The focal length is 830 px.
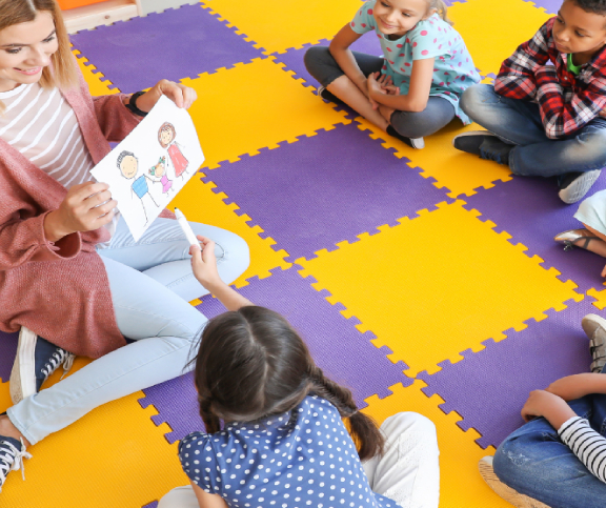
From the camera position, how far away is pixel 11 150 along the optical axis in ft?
7.70

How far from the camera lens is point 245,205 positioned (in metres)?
3.33

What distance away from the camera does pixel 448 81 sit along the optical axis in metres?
3.59

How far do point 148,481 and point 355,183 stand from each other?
4.96 ft

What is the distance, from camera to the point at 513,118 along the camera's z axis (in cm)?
338

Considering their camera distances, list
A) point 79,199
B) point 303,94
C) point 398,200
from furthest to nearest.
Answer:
point 303,94
point 398,200
point 79,199

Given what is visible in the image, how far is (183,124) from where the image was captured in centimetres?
251

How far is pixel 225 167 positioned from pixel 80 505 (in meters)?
1.58

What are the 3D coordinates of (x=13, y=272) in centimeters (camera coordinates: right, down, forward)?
(-84, 5, 249)

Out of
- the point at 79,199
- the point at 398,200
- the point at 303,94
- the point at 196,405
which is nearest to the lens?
the point at 79,199

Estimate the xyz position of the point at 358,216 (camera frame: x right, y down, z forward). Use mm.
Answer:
(218, -149, 3242)

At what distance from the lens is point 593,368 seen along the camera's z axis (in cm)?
257

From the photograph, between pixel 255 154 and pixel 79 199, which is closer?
pixel 79 199

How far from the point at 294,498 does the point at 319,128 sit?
2.29 meters

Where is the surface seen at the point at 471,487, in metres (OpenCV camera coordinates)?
(0.48, 0.66, 2.32)

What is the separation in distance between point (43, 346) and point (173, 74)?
1.83 meters

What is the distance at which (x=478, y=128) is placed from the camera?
3700 mm

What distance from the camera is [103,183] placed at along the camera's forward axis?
2186 millimetres

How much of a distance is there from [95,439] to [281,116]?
5.87 feet

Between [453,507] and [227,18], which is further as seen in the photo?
[227,18]

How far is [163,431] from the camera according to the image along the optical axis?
253cm

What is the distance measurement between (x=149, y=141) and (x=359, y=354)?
37.8 inches

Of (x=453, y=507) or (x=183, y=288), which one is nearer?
(x=453, y=507)
